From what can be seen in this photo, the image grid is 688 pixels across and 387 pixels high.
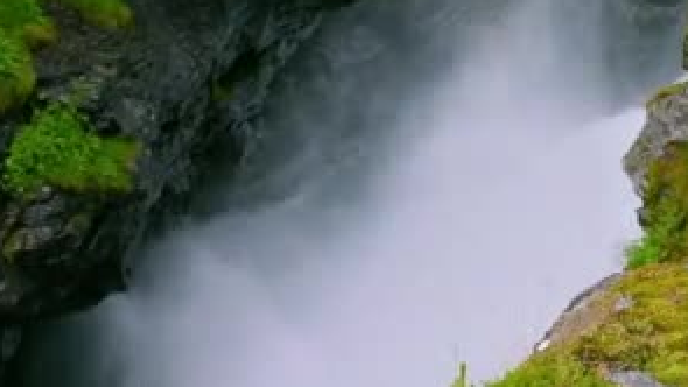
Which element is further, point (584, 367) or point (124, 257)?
point (124, 257)

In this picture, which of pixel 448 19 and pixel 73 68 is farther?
pixel 448 19

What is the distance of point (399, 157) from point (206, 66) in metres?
8.73

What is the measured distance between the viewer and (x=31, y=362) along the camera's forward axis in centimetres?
1539

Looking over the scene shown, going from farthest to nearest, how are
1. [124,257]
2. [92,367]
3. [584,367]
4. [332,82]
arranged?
[332,82]
[92,367]
[124,257]
[584,367]

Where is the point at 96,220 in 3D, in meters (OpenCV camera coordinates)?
(-2.29, 0.25, 9.82)

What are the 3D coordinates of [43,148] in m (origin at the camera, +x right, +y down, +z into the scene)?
(-2.67, -0.40, 9.42)

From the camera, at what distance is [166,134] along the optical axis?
11627 millimetres

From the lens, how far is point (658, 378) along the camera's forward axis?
468 cm

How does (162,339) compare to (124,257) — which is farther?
(162,339)

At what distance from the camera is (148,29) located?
10.8 meters

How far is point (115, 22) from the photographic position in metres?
10.4

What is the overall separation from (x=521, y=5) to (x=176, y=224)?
8.76m

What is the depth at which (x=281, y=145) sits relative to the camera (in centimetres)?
1940

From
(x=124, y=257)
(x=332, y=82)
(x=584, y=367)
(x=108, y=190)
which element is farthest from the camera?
(x=332, y=82)

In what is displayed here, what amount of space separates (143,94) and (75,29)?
896 millimetres

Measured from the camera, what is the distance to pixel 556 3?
21622 mm

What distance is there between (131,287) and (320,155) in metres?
4.80

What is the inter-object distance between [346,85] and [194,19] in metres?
8.73

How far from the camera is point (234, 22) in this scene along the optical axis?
39.6 ft

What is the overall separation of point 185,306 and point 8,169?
8.20 m

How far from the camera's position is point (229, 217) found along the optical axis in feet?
60.9

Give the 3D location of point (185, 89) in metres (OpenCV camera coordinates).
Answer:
(-1.70, -1.12, 11.40)
